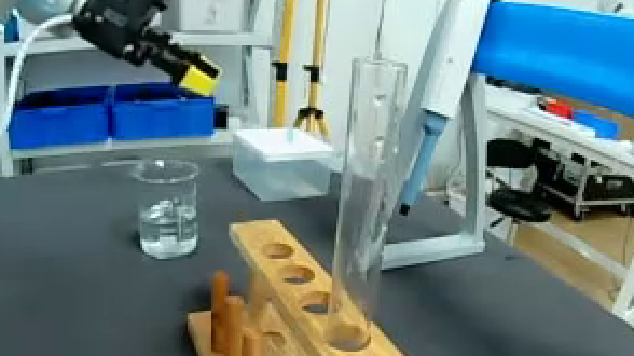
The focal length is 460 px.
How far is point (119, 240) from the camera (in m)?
0.46
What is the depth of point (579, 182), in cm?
274.3
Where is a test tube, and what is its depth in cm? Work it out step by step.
Pixel: (369, 193)
Endpoints: (339, 202), (392, 207)
Size in the image = sqrt((392 - 339)^2 + (207 - 202)^2) = 53 px
True size: about 2.2 cm
Depth = focal length * true size / size in the image = 460 * 2.2 / 53 = 19.1 cm
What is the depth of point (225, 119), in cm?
191.3
